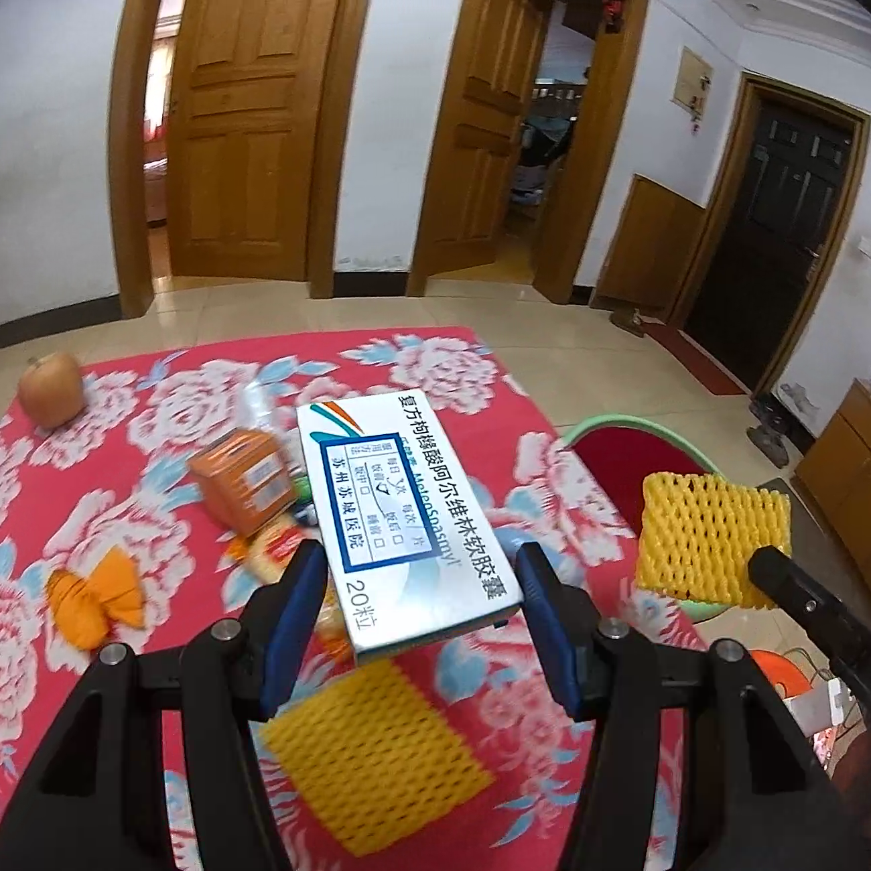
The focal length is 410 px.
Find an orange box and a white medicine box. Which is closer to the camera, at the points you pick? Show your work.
Orange box: pixel (246, 486), depth ~ 20.9 cm
White medicine box: pixel (404, 510), depth ~ 12.1 cm
Depths: 12.1 < 20.9
Answer: white medicine box
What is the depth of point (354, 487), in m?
0.123
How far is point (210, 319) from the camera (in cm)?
150.9
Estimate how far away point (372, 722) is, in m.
0.156
